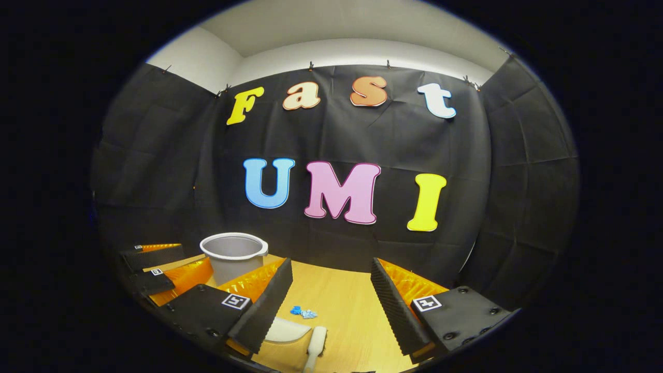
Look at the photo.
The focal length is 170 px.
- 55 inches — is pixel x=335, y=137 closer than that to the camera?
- yes
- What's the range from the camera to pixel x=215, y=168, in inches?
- Close to 56 inches.
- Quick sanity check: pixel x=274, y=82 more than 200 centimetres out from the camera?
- no
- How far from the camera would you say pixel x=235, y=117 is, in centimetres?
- The camera is 133 centimetres from pixel x=235, y=117.
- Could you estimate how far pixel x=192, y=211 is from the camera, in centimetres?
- Depth: 134 centimetres.
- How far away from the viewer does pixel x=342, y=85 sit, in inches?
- 40 inches from the camera.
